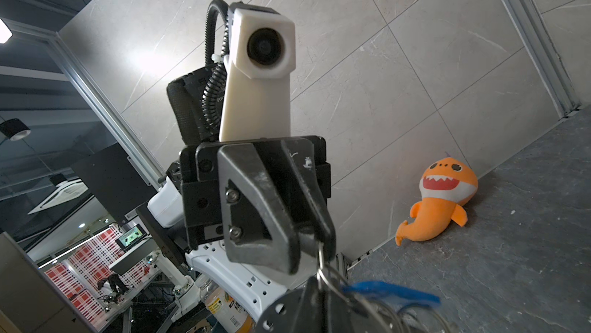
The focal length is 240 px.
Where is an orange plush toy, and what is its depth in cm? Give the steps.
Pixel: (447, 182)
Edge pixels: (425, 240), (460, 162)
Apparent span = √((460 - 425)² + (240 - 162)²) = 85 px
Real span ≈ 18.4 cm
Distance from the camera = focal length · real span / apparent span = 240 · 18.4 / 85 = 52.0 cm
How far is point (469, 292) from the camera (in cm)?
39.5
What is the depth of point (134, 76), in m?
0.671
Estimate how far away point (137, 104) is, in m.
0.684
